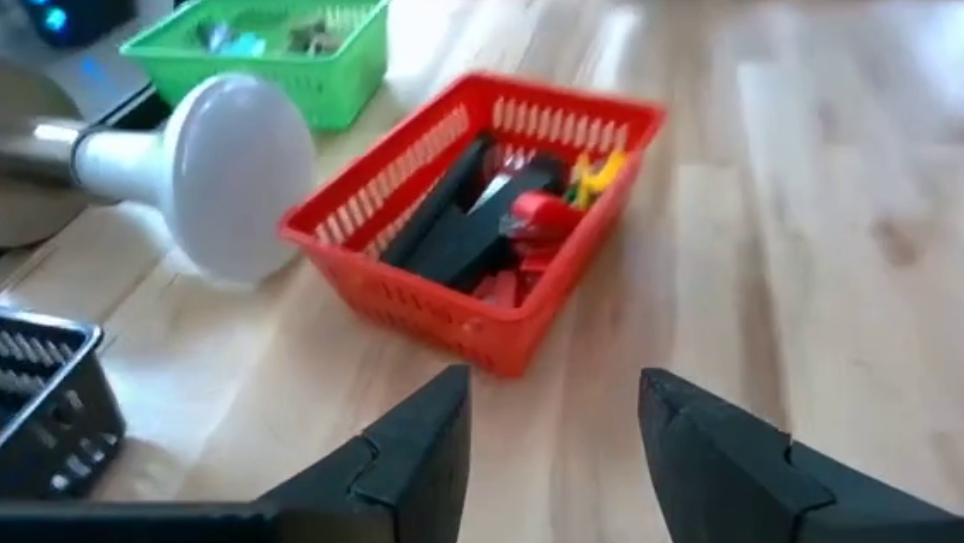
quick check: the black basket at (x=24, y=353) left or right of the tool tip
Left.

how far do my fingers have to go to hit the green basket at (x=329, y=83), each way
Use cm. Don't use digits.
Left thirteen centimetres, up seven centimetres, forward twenty-nine centimetres.

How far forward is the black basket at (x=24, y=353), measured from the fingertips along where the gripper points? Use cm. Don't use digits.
Nine centimetres.

